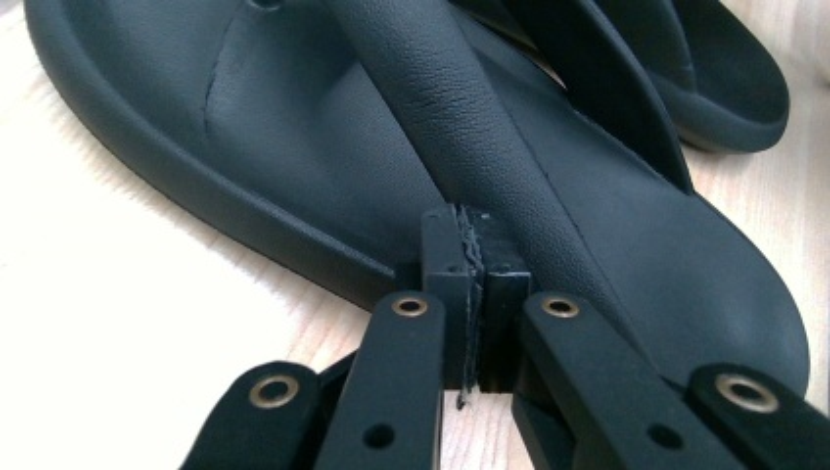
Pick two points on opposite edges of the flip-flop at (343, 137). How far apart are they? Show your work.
Physical span: about 25.7 cm
Endpoints: (44, 62), (746, 239)
Span in pixels = sqrt((746 - 44)^2 + (239 - 62)^2) = 724 px
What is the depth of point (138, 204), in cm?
11.8
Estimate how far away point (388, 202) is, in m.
0.13
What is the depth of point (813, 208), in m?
0.23
